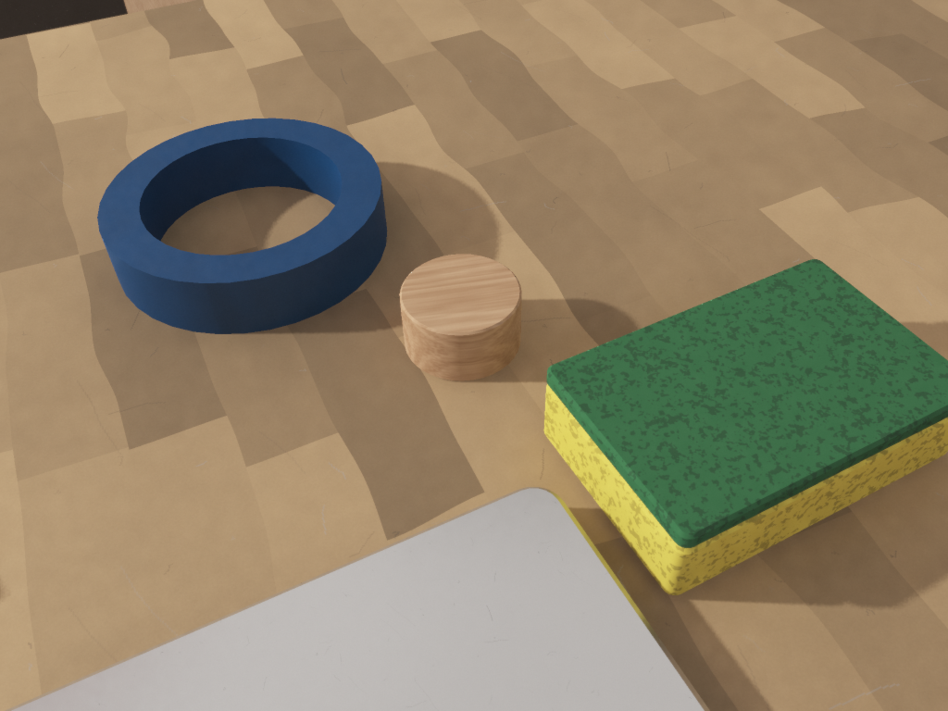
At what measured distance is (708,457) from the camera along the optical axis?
241mm

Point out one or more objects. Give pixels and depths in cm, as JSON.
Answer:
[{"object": "sponge", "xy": [746, 419], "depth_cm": 25.0}]

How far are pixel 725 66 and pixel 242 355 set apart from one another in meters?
0.286

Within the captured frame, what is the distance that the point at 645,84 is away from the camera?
0.440 metres

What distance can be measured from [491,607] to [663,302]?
5.68 inches

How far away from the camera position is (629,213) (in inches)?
14.46

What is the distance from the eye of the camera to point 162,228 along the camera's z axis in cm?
36.2

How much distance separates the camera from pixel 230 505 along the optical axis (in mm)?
270

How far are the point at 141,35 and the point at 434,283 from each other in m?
0.290

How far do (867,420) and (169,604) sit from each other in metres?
0.199

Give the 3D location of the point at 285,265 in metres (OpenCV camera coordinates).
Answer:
(-0.065, -0.031, 0.311)

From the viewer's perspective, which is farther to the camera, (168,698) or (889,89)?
(889,89)

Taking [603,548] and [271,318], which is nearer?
[603,548]

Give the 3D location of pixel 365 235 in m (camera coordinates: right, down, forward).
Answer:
(-0.040, -0.044, 0.330)

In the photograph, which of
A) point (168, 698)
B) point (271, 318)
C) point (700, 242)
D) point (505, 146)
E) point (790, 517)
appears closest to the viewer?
point (168, 698)

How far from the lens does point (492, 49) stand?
469mm

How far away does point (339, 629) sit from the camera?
0.228 m

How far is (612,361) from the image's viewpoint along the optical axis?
0.267m
